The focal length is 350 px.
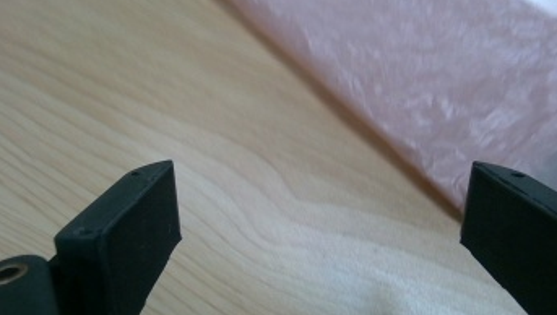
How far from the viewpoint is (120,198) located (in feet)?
0.255

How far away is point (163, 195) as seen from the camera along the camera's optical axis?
0.090 metres

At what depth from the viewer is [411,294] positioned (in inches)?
5.62

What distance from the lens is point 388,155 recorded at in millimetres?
177

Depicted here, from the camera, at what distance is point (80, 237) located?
64 millimetres

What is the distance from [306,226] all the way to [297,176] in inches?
1.03

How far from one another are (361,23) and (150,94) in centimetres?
13.8

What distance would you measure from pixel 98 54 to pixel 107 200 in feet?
0.626

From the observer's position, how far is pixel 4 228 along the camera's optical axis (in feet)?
0.565

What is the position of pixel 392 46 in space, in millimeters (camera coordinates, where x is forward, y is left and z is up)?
(211, -69, 67)

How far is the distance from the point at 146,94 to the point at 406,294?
0.174 metres

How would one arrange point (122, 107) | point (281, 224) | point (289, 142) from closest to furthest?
point (281, 224)
point (289, 142)
point (122, 107)

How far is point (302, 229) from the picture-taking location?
6.32 inches

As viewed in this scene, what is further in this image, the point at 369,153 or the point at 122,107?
the point at 122,107

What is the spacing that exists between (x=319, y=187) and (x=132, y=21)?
180 mm

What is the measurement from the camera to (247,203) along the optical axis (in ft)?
0.555

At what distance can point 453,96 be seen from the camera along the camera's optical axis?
18.4 cm

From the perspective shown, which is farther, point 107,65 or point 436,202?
point 107,65

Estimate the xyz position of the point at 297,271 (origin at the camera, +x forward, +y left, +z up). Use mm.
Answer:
(151, -9, -49)

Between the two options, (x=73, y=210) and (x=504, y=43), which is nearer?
(x=73, y=210)

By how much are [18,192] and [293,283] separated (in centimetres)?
14.7

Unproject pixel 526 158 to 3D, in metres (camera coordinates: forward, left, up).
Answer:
(0.157, -0.114, 0.000)

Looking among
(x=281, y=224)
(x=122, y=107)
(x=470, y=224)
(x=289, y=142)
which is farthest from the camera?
(x=122, y=107)
